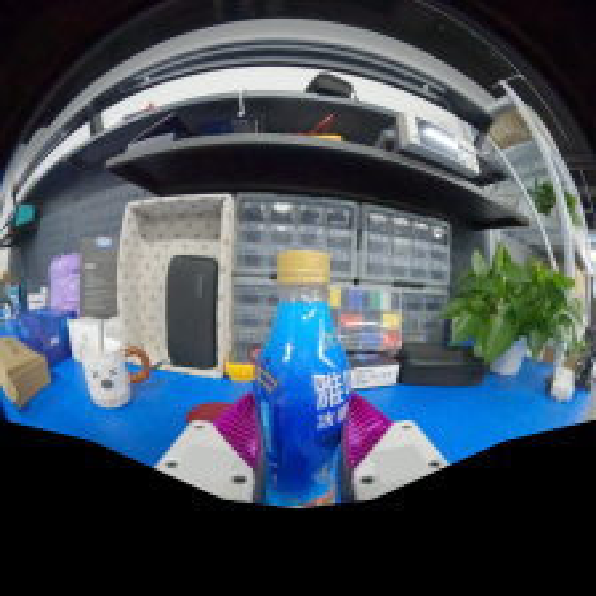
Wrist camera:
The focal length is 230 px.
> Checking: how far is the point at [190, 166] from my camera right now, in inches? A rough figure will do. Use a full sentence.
The camera sees the point at [190, 166] at a depth of 16 in.
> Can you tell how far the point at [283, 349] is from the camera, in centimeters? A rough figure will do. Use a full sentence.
From the lens, the point at [283, 349] is about 10 cm away.
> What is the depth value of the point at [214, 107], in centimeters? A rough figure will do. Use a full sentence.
Along the camera's viewing axis, the point at [214, 107] is 39 cm out.
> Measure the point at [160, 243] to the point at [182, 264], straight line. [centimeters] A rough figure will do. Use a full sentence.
The 3D distance between the point at [160, 243] and the point at [182, 264] comes to 13 cm.
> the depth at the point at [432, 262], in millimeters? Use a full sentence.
The estimated depth of the point at [432, 262] from the camera is 513 mm.
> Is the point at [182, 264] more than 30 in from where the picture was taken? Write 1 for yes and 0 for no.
0
